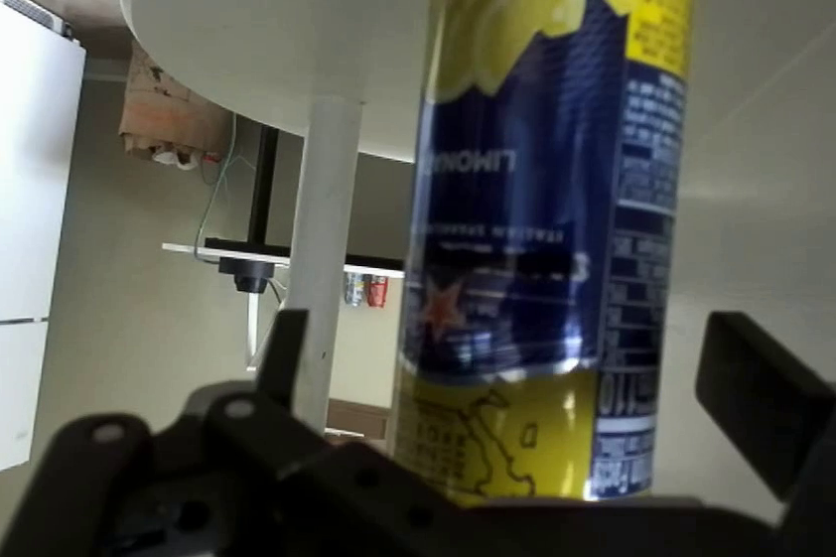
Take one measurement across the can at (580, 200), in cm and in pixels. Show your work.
Physical span ≈ 5.2 cm
Edges: (415, 185), (676, 209)
Span in pixels = √((676 − 415)² + (209 − 185)²) = 262 px
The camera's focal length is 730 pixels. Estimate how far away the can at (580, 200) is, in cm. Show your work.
Distance = focal length × physical span / span in pixels = 730 × 5.2 / 262 = 14.5 cm
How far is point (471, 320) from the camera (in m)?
0.140
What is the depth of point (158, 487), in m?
0.110
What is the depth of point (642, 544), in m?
0.088
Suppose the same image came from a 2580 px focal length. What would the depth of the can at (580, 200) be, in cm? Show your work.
Distance = focal length × physical span / span in pixels = 2580 × 5.2 / 262 = 51.2 cm
